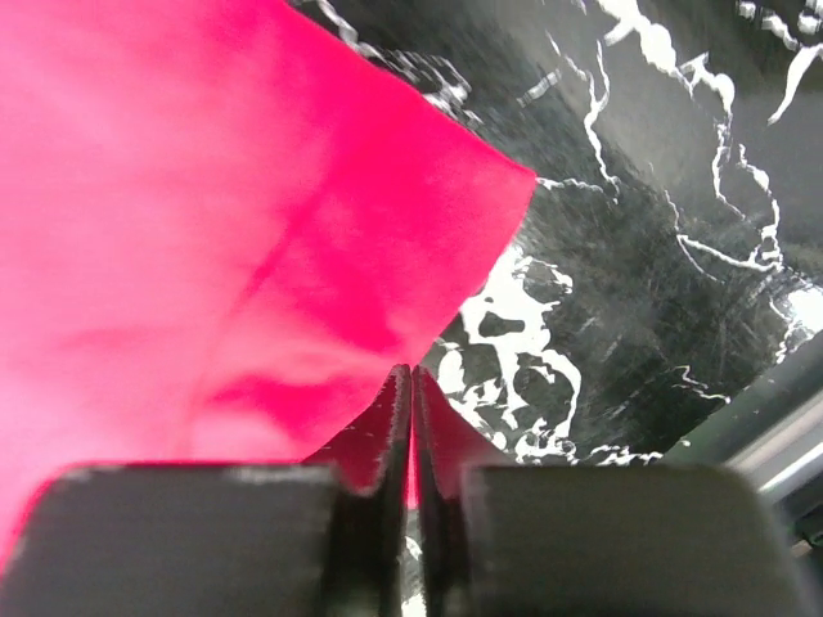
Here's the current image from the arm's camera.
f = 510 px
What's the left-right separation from the fingertips to the red cloth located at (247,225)? 5.0 centimeters to the left
